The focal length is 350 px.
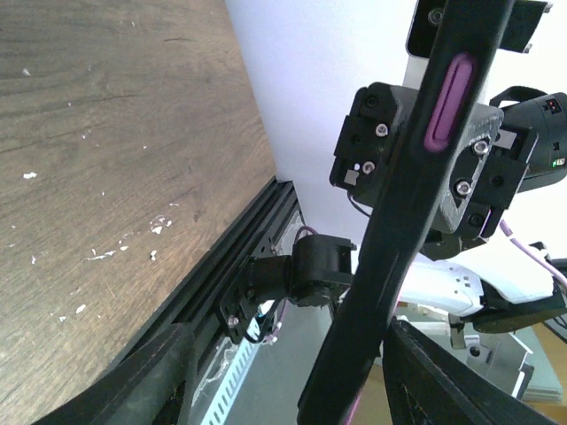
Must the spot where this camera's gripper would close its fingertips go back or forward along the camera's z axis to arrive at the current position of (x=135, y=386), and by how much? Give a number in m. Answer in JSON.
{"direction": "back", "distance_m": 0.035}

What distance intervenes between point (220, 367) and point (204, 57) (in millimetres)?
424

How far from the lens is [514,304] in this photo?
0.451 metres

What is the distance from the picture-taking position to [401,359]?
0.080 metres

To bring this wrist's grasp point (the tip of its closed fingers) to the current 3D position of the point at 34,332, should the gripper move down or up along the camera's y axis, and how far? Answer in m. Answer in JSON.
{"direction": "down", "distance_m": 0.044}

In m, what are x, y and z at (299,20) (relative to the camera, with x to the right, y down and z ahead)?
(0.022, -0.356, 0.630)

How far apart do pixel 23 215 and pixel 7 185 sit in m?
0.022

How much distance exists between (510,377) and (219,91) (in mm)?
760

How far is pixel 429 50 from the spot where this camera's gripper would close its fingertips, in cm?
17.1

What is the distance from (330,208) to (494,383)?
0.520 metres

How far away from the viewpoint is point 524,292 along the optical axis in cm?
42.4

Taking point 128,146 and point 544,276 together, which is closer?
point 128,146

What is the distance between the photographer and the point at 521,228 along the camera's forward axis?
691 millimetres

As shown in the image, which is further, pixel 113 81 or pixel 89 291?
pixel 113 81

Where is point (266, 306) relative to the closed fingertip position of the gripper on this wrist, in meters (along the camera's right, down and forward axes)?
(-0.033, 0.107, 0.444)

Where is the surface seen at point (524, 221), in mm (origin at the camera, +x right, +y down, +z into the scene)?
(472, 12, 684)

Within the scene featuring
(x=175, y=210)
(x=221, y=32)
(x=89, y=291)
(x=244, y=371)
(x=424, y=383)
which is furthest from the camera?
(x=221, y=32)

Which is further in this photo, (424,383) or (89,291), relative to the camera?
(89,291)

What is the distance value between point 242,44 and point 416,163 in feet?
2.244

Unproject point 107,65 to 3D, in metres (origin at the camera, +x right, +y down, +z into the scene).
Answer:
(-0.171, -0.144, 0.328)

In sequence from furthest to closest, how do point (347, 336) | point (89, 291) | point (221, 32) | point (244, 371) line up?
point (221, 32), point (244, 371), point (89, 291), point (347, 336)

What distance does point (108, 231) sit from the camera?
30.0 cm

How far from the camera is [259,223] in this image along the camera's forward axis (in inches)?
23.02

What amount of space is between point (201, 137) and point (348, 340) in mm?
417

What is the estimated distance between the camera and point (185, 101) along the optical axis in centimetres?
44.0

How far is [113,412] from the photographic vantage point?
5.4cm

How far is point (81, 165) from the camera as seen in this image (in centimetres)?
28.5
